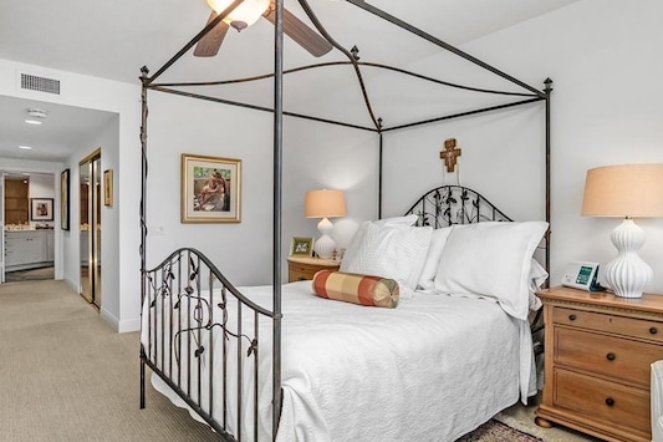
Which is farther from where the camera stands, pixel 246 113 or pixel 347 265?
pixel 246 113

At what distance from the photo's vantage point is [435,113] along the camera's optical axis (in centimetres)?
357

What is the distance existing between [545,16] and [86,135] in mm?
5322

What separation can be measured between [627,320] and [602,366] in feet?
0.89

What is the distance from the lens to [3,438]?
2.35 m

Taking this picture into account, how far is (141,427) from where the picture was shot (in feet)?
8.04

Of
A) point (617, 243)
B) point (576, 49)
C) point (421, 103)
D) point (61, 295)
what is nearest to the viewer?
point (617, 243)

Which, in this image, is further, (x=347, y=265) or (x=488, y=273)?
(x=347, y=265)

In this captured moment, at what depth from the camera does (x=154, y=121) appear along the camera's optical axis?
4.53 meters

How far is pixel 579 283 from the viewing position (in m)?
2.41

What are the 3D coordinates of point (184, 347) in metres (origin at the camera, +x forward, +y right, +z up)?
(2.32, -0.76, -0.66)

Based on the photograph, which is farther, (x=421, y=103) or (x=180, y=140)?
(x=180, y=140)

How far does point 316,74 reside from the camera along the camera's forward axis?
4.20m

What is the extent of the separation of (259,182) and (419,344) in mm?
3724

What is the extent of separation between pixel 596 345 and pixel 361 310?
1.20m

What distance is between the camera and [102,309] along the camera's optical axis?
17.1 ft

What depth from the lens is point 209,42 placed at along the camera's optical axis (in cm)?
256

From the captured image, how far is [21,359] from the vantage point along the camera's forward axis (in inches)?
144

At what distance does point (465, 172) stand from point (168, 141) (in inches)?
120

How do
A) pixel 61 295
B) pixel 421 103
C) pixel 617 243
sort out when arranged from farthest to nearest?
pixel 61 295 > pixel 421 103 > pixel 617 243

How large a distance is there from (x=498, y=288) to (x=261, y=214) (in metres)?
3.36

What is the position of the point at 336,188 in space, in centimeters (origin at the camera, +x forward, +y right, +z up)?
(463, 6, 34)

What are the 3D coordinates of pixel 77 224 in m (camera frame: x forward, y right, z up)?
(7.00, -3.96, -0.06)
